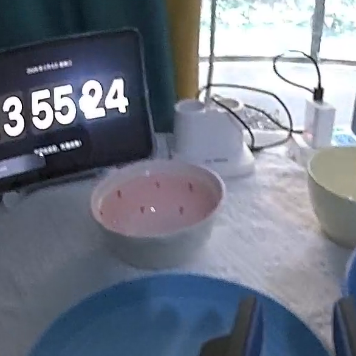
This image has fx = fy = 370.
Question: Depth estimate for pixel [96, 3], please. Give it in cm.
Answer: About 44.3 cm

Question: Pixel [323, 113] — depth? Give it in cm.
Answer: About 42.9 cm

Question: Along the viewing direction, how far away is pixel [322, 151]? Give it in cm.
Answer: About 35.3 cm

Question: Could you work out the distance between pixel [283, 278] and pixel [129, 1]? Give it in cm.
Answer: About 37.3 cm

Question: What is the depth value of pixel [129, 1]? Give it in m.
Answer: About 0.437 m

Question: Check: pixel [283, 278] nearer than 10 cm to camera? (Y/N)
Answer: N

